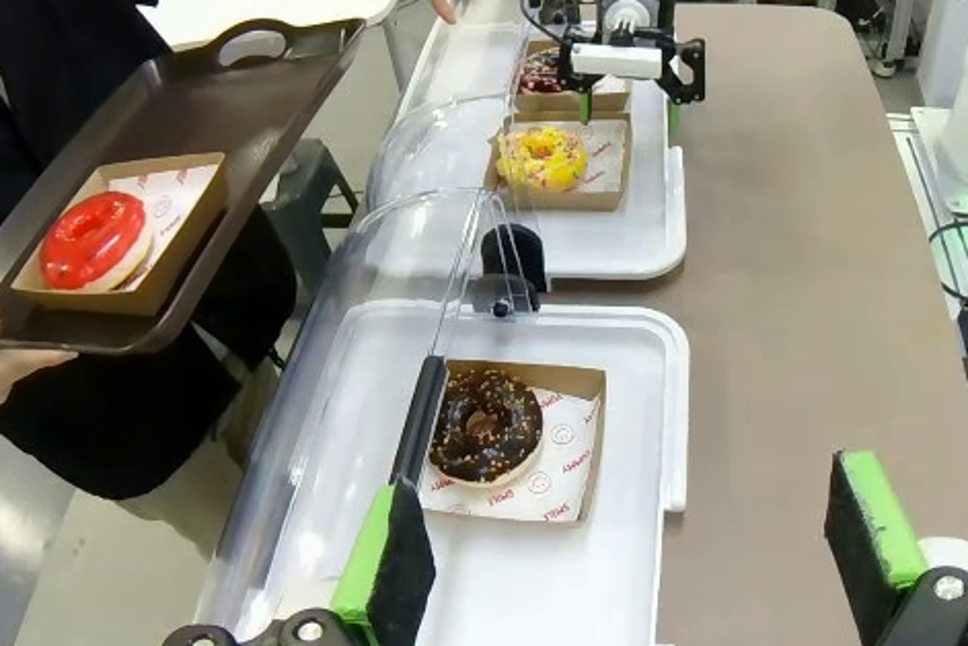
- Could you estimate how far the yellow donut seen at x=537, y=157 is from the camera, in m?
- 0.768 m
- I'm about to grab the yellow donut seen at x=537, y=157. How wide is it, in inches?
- 3.6 in
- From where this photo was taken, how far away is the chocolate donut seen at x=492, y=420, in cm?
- 54.9 cm
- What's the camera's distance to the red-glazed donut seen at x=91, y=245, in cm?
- 40.7 cm
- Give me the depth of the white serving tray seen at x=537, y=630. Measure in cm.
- 45.7 cm
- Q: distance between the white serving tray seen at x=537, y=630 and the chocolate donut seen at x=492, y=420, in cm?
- 16.1 cm
